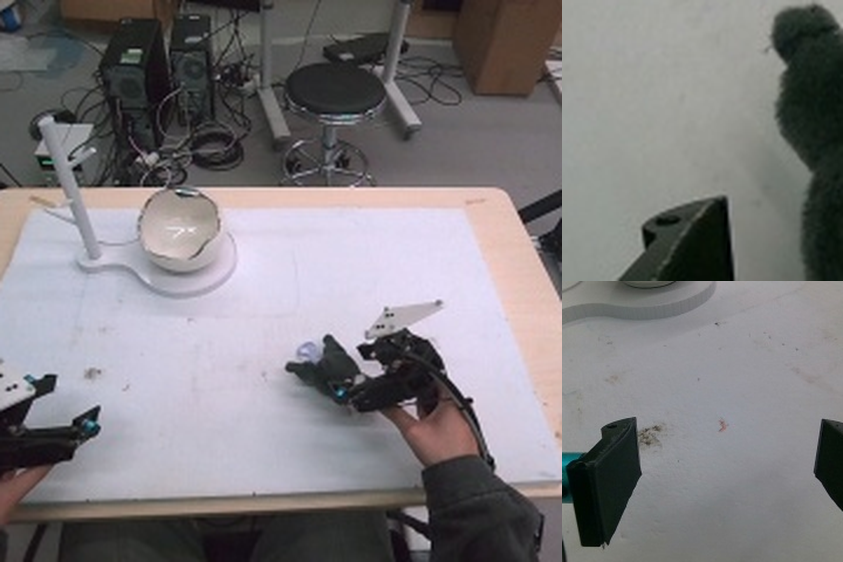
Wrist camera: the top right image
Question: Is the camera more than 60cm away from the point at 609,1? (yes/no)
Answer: No

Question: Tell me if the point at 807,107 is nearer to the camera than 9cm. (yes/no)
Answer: No

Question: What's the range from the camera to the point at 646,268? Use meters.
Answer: I'd estimate 0.08m.

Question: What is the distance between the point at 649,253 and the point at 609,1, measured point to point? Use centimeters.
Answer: Around 15cm, point to point.

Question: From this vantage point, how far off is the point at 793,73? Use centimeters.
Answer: About 14cm.

